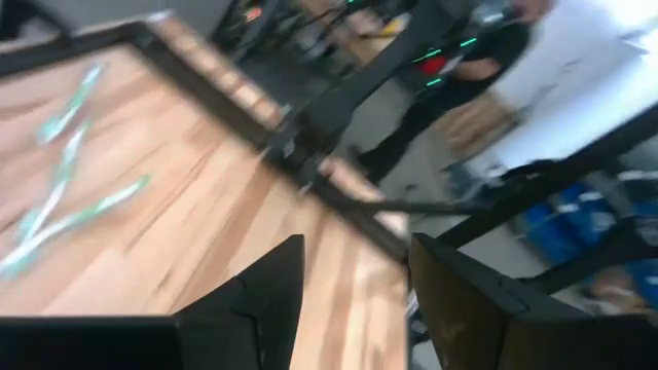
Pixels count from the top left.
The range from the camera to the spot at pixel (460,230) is 27 in.
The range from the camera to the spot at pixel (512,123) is 185 in.
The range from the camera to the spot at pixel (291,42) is 113 in.
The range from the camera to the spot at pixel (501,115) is 186 in.
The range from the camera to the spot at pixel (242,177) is 23 in.
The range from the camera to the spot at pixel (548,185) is 23 in.
